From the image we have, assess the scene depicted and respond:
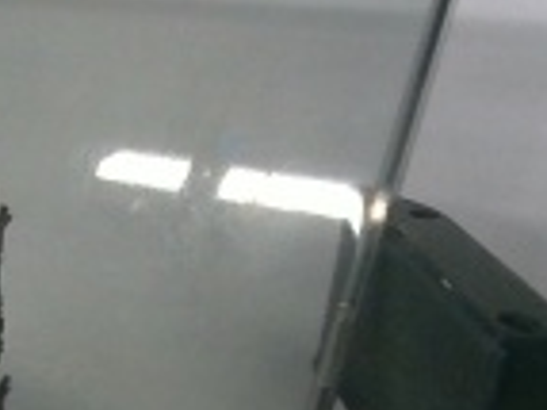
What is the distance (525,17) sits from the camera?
15.2 cm

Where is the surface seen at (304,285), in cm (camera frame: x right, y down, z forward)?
(0.4, 1.2, 12.5)

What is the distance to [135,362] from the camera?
132mm

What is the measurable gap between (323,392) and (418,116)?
4.9 cm

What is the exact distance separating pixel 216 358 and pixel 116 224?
0.135 ft

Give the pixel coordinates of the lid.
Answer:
(43, 136)

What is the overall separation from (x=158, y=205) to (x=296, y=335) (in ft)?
0.14

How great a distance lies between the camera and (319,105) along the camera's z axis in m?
0.15

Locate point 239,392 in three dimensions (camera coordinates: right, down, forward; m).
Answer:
(-0.005, 0.027, 0.119)

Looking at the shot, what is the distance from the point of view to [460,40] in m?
0.15

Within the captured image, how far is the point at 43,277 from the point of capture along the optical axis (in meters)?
0.16

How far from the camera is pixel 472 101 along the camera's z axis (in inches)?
5.85

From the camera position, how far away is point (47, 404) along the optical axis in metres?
0.14

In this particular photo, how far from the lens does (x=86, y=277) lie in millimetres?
150
